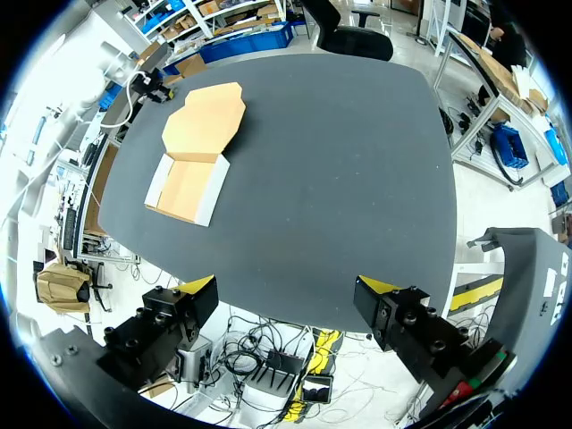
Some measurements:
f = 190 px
how far is point (282, 286) from the box at (189, 183) in real life
Roughly is fine.
31 cm
How much farther from the viewer is the box at (189, 183) than point (160, 324)? Roughly is fine.
35 cm
Point (282, 286) — depth? Roughly is fine.
30 cm
Point (160, 324) and point (153, 270): distance? Roughly is fine.
169 cm
Point (153, 270) closer than point (192, 204)?
no
